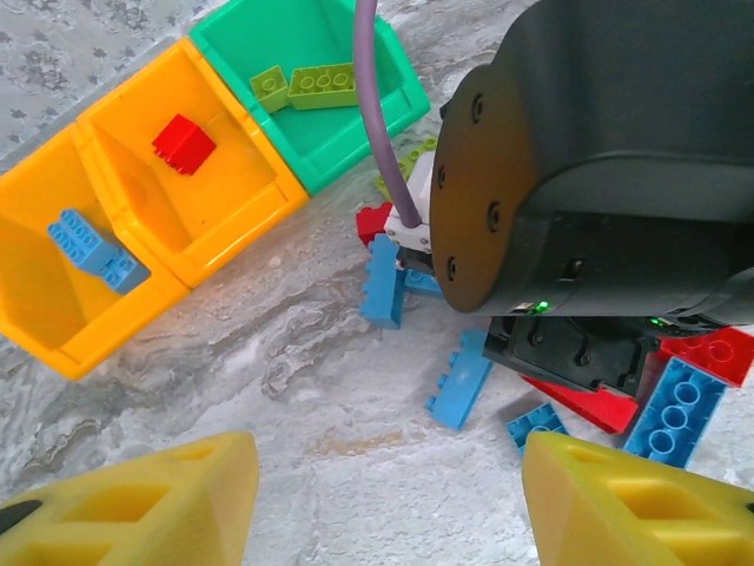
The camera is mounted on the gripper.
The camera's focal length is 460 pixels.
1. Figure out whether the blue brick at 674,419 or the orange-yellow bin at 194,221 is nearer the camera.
the blue brick
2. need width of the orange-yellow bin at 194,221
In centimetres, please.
roughly 12.9 centimetres
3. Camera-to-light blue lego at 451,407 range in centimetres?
roughly 28.6 centimetres
